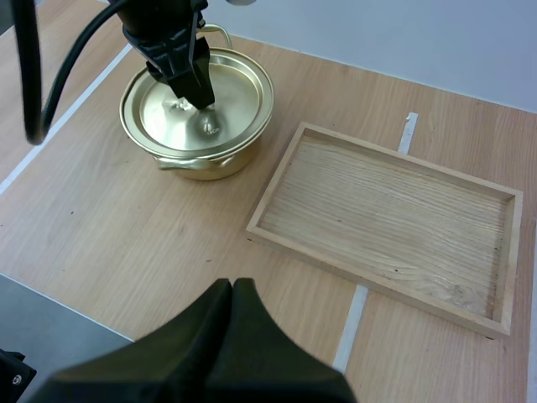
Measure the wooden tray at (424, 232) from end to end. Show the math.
Physical size ≈ 26.1 cm
Edges: (276, 171), (515, 268)
Size in the image = sqrt((515 - 276)^2 + (268 - 171)^2) = 258 px
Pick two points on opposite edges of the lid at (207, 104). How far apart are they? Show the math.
Physical size ≈ 16.6 cm
Edges: (126, 130), (271, 84)
Size in the image = sqrt((271 - 126)^2 + (130 - 84)^2) = 152 px
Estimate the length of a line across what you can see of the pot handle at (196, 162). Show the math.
Physical size ≈ 7.4 cm
Edges: (158, 164), (230, 162)
Size in the image = sqrt((230 - 158)^2 + (164 - 162)^2) = 72 px
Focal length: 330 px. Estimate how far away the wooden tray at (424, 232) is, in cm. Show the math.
Depth = focal length * physical size / size in the image = 330 * 26.1 / 258 = 33.4 cm
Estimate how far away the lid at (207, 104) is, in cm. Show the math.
Depth = focal length * physical size / size in the image = 330 * 16.6 / 152 = 36.0 cm
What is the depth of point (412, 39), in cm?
41.5
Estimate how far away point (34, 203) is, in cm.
38.9
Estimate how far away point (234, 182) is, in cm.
39.6
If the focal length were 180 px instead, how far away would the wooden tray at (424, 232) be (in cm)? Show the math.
Depth = focal length * physical size / size in the image = 180 * 26.1 / 258 = 18.2 cm
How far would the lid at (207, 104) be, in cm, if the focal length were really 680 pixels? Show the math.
Depth = focal length * physical size / size in the image = 680 * 16.6 / 152 = 74.3 cm
